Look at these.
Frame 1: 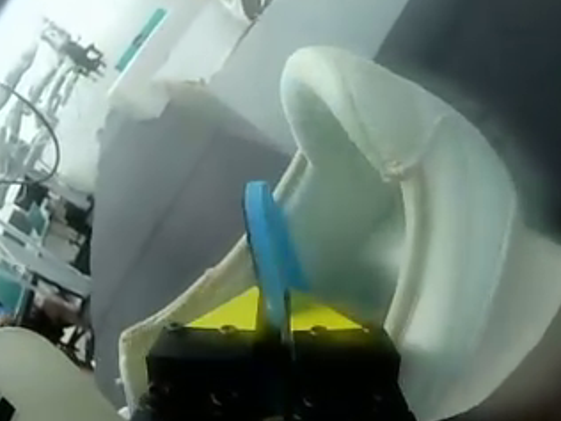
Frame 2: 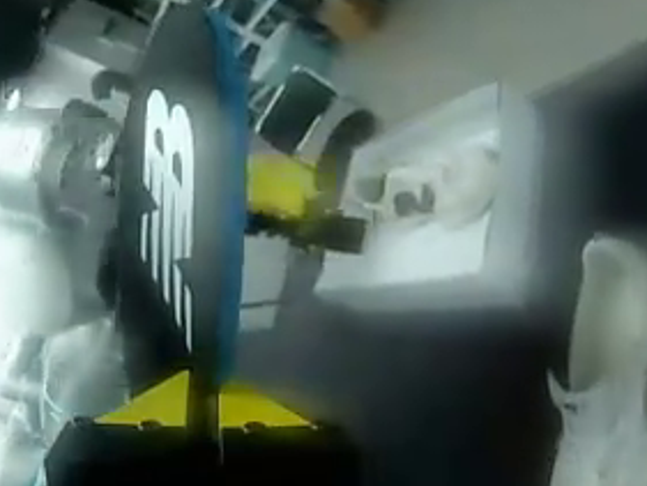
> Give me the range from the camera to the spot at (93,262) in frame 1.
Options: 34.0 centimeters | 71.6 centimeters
71.6 centimeters
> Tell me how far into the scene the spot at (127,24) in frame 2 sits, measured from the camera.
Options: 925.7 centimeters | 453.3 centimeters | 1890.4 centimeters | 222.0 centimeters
453.3 centimeters
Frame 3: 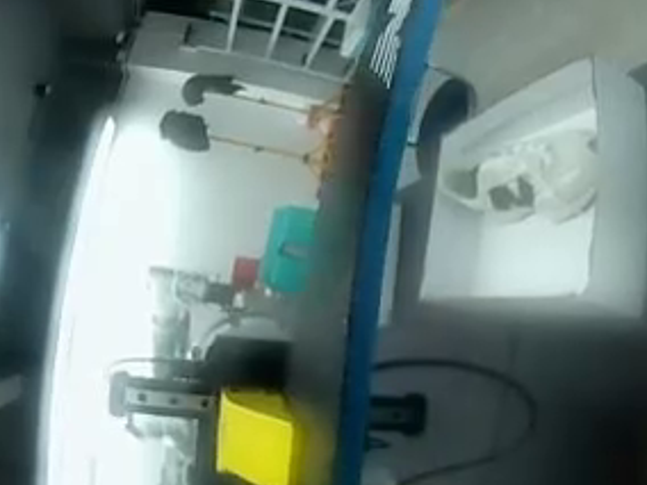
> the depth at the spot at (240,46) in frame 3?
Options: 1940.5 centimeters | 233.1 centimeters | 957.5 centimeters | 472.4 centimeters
472.4 centimeters
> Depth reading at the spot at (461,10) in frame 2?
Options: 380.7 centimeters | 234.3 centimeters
234.3 centimeters
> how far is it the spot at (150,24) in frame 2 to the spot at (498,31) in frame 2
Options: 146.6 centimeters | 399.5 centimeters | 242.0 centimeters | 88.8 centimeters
399.5 centimeters
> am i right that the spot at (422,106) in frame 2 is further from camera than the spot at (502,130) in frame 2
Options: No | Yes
Yes
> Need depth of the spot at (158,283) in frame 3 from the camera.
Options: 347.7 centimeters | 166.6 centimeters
166.6 centimeters
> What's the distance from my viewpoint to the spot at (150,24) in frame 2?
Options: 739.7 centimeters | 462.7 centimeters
462.7 centimeters
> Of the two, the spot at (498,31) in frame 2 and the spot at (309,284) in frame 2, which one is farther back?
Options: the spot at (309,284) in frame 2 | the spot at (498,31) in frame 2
the spot at (498,31) in frame 2
